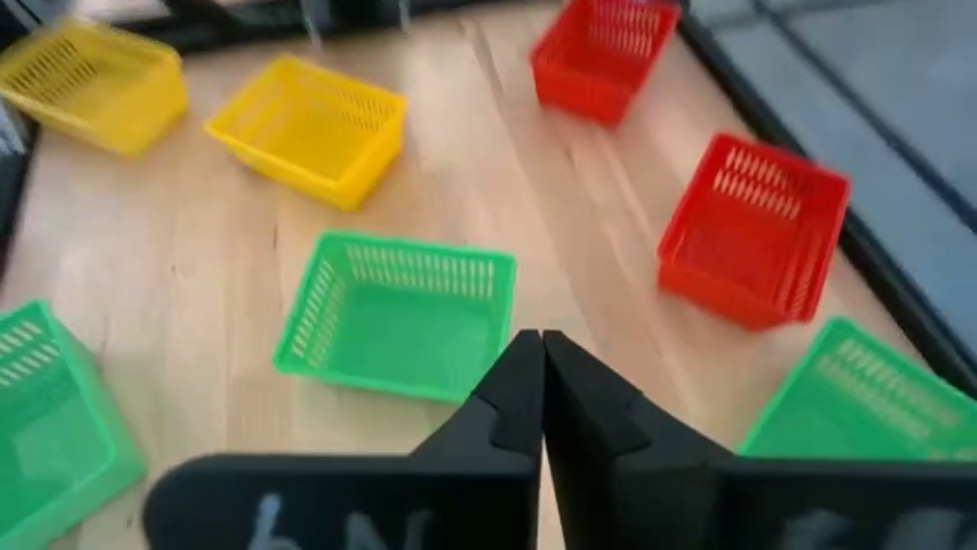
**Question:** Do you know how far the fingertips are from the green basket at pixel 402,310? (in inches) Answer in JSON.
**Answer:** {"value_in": 12.1}

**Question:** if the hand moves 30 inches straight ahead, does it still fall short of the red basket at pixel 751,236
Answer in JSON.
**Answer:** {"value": false}

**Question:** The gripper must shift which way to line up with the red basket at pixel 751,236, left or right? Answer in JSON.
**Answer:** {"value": "right"}

